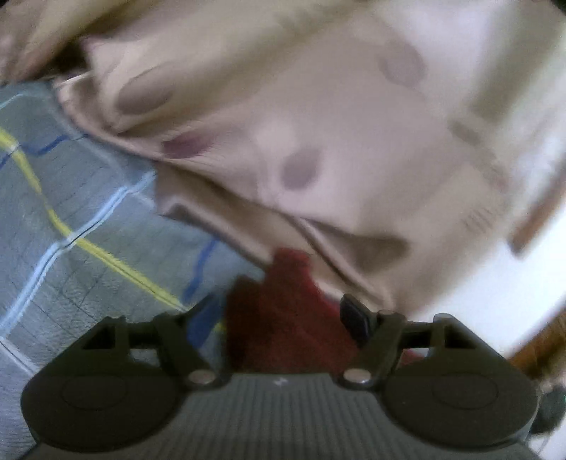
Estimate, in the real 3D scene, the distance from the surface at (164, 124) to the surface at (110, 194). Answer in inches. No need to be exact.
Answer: 5 inches.
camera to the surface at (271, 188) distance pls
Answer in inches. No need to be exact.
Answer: 14 inches.
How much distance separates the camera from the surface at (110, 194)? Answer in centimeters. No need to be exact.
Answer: 19 centimeters.
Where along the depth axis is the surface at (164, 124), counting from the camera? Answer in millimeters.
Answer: 257 millimeters.
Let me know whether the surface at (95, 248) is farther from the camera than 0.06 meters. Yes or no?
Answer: Yes.
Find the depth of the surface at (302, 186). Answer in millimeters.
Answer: 369 millimeters.
